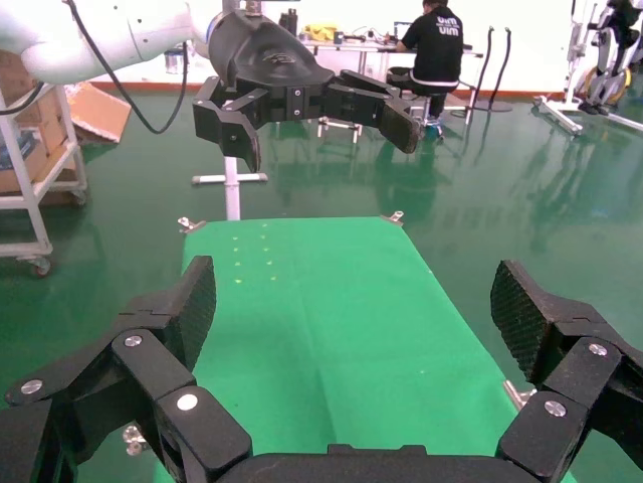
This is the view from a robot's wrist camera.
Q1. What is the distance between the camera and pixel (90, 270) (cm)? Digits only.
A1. 196.9

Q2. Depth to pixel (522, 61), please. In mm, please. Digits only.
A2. 4386

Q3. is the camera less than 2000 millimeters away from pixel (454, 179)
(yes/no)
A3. No

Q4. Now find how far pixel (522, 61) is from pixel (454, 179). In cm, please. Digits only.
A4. 220.1

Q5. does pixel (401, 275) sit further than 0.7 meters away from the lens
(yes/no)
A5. Yes

